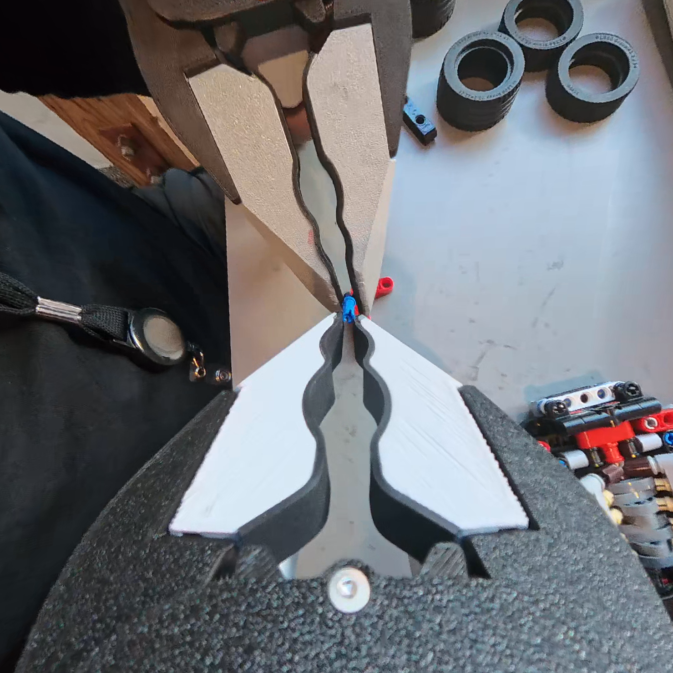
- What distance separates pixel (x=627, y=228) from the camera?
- Maybe 192 mm.
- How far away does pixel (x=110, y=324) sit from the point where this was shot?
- Looks like 175 mm.
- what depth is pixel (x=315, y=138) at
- Roughly 135 mm from the viewpoint.
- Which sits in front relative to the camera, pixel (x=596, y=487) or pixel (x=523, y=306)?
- Closer: pixel (x=596, y=487)
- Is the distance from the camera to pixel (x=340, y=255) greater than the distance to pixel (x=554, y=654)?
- Yes.
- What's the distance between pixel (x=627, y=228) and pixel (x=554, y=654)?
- Just about 221 mm.
